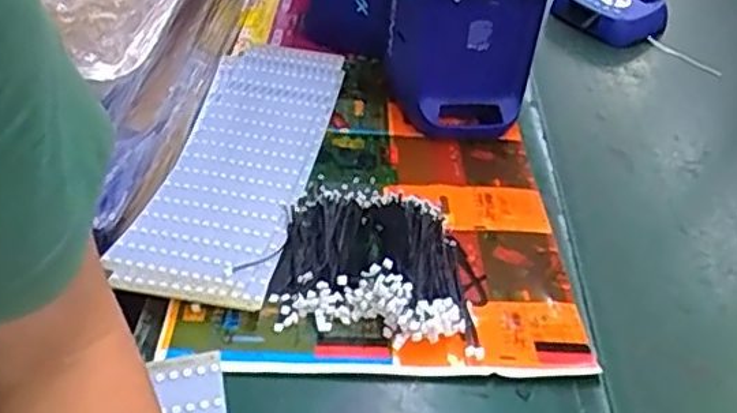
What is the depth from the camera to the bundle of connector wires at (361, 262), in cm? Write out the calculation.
Opposite edges: (269, 284), (480, 284)
Physical size across the view ≈ 20.2 cm
Size in the image = 480 − 269 = 211 px
Focal length ≈ 760 px
Distance = focal length × physical size / size in the image = 760 × 20.2 / 211 = 72.8 cm
